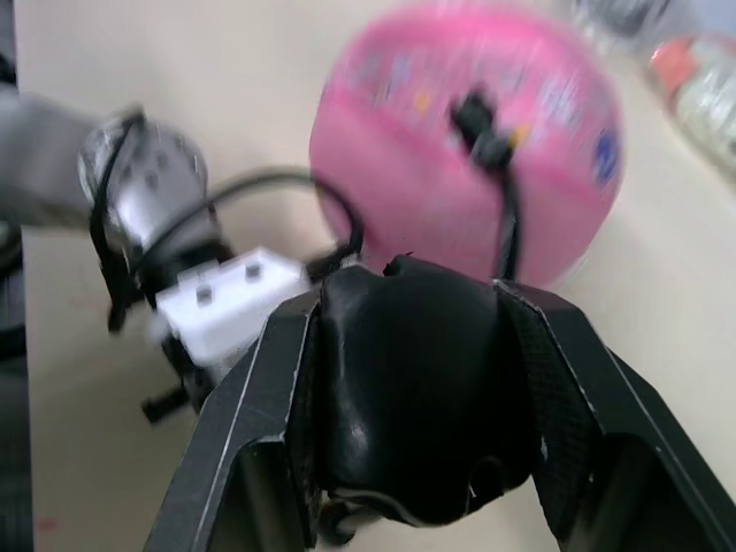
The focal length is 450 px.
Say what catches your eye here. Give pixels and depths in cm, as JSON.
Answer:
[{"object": "black handle", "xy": [420, 391], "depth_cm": 7.1}]

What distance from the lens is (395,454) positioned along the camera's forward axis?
67 millimetres

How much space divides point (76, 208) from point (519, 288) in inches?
9.25

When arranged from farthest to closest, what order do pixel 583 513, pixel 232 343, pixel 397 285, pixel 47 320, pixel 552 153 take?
pixel 47 320, pixel 552 153, pixel 232 343, pixel 397 285, pixel 583 513

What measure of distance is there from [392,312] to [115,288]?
0.194 meters

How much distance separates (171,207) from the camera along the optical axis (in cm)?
21.8

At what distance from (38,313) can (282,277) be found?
19.1cm

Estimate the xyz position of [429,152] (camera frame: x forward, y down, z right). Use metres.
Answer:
(0.223, -0.060, 0.032)

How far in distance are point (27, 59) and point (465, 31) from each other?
420 mm

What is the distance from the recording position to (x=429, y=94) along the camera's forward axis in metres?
0.241

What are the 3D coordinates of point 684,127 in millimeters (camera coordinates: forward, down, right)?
(478, -160, 348)

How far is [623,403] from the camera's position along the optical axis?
0.059 meters

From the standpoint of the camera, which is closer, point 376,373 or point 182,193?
point 376,373

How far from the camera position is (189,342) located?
160mm

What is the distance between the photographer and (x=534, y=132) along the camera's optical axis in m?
0.218

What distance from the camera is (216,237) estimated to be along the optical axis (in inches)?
8.83

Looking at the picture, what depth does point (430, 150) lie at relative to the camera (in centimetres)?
22.3
